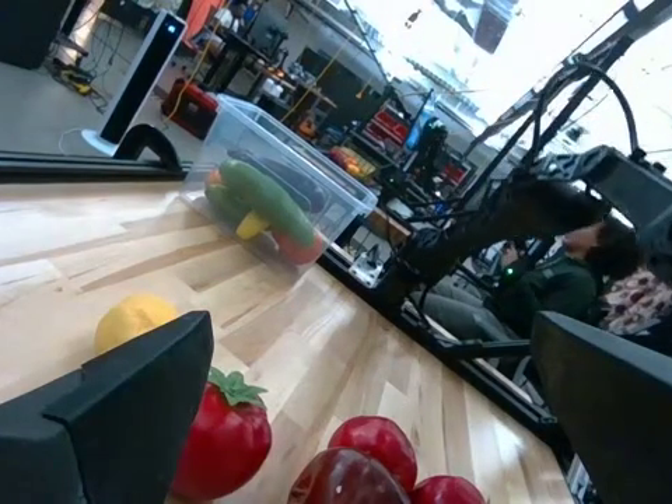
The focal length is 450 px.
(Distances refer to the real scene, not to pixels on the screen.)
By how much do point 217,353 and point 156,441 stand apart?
33.8 centimetres

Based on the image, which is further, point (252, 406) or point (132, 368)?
point (252, 406)

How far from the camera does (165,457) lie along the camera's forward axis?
0.276ft

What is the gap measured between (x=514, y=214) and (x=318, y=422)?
325 mm

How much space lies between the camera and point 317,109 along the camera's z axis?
15.796ft

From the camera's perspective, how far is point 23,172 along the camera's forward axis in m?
0.425

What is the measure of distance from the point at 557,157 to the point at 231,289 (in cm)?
38.6

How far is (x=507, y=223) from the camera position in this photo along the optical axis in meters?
0.553

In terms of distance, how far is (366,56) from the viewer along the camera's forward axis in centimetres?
474.4

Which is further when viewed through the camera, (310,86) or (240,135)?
(310,86)

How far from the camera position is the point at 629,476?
3.05 inches

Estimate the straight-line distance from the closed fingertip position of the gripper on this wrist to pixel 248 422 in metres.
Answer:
0.179

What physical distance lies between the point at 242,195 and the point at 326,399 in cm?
30.1

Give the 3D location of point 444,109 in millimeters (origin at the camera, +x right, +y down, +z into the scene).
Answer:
(1187, -1554, 4965)

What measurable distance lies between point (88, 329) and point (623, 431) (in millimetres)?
345

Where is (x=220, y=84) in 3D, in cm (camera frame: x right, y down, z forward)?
(-119.2, -172.6, 468.1)

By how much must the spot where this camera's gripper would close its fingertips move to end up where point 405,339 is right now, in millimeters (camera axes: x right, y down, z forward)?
(103, 124, 634)

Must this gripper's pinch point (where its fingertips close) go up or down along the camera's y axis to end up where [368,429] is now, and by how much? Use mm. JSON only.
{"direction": "down", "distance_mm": 115}

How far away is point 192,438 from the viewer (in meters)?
0.241

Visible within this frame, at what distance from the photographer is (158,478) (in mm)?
82

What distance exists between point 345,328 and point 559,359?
0.538 meters

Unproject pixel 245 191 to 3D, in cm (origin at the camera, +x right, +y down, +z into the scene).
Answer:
(-12.1, -8.2, 61.0)

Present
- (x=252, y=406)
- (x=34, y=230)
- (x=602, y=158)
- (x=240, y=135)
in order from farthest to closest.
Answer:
(x=240, y=135) > (x=602, y=158) > (x=34, y=230) > (x=252, y=406)

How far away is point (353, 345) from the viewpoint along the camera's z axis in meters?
0.599

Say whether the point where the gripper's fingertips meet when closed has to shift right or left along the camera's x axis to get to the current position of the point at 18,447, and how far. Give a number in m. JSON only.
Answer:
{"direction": "left", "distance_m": 0.046}

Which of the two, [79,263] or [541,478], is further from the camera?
[541,478]

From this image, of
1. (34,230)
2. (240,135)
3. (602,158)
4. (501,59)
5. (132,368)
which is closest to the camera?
(132,368)
